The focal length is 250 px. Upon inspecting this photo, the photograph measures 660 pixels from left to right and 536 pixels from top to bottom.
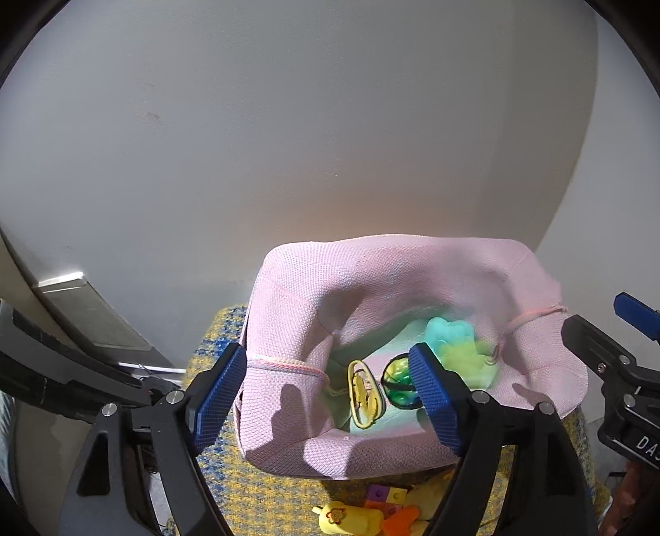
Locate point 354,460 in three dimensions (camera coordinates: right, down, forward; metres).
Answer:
(0.016, 0.111, 0.124)

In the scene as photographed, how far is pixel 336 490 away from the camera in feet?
0.665

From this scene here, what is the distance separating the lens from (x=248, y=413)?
14.1 centimetres

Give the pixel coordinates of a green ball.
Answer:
(398, 382)

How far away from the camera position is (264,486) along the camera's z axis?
0.206 meters

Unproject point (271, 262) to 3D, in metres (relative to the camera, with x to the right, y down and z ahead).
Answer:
(-0.052, -0.014, 0.229)

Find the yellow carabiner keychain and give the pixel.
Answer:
(363,394)

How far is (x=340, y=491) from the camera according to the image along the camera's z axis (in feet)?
0.662

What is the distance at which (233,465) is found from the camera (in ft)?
0.725

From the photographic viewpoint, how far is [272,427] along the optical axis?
0.139 meters

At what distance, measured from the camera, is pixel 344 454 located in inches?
5.01

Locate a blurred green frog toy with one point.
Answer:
[466,359]

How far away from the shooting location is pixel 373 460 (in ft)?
0.409

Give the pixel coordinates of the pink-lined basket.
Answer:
(289, 330)
